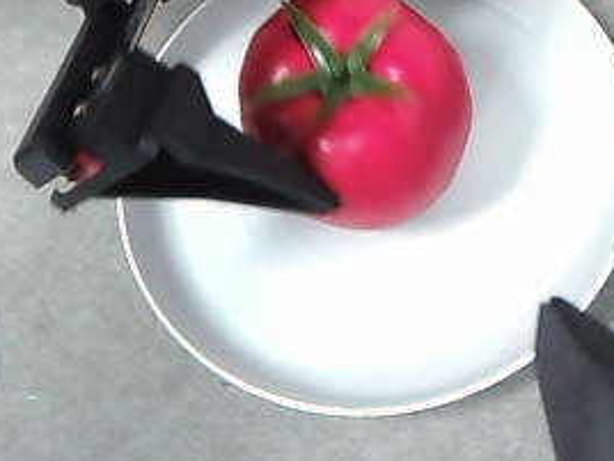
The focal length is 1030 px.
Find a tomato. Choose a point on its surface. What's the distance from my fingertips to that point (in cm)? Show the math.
Where the fingertips would meet: at (269, 334), depth ≈ 12.3 cm
Tomato: at (358, 102), depth ≈ 30.7 cm
Forward = object depth - fingertip depth = 30.7 - 12.3 = 18.4 cm
Right of the fingertips ≈ 2.8 cm
Down from the fingertips ≈ -2.5 cm
Distance = √(forward² + right² + down²) = √(18.4² + 2.8² + (-2.5)²) = 18.8 cm
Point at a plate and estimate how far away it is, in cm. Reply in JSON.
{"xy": [518, 230], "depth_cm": 34.9}
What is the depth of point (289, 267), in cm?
36.6
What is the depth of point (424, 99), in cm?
31.1
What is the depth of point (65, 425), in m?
0.36
